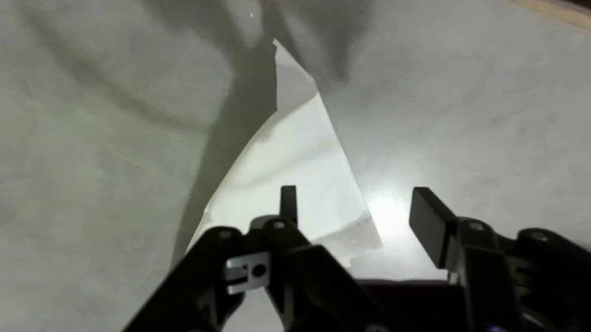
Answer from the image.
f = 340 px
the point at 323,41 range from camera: 222 mm.
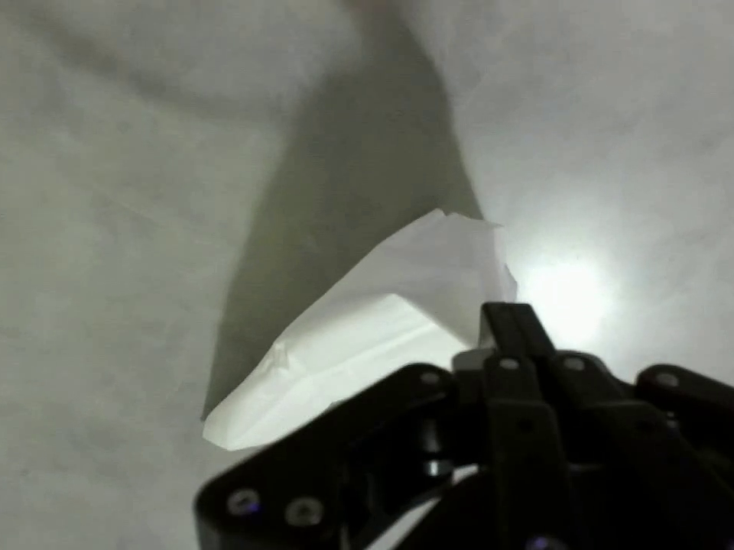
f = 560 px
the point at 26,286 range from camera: 319 mm.
